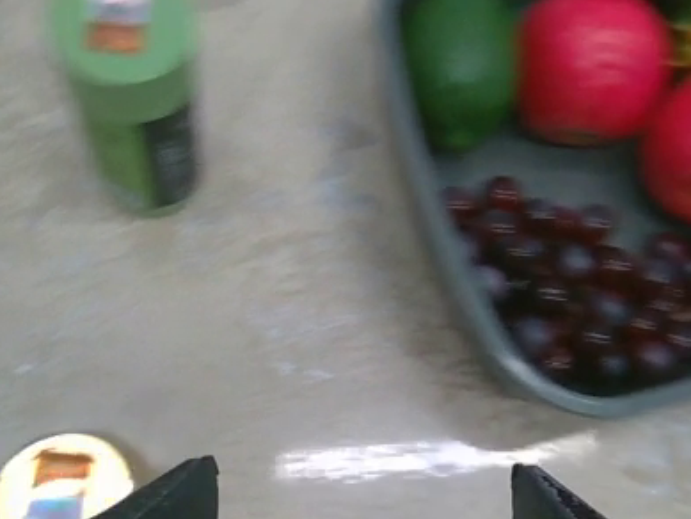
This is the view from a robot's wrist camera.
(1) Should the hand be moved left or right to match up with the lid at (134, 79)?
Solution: That's left.
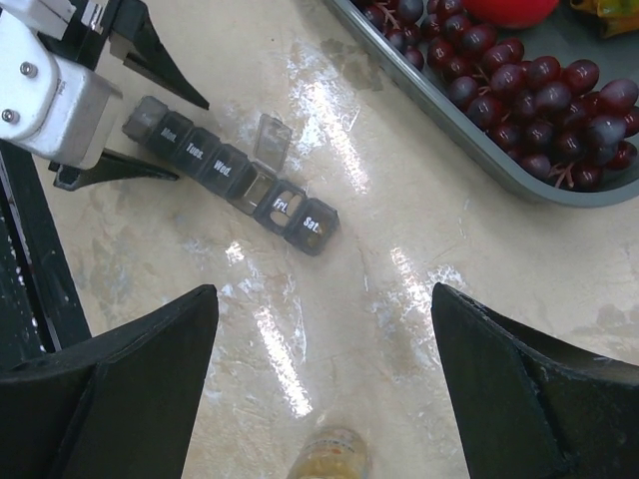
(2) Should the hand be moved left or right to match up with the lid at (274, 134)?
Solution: That's left.
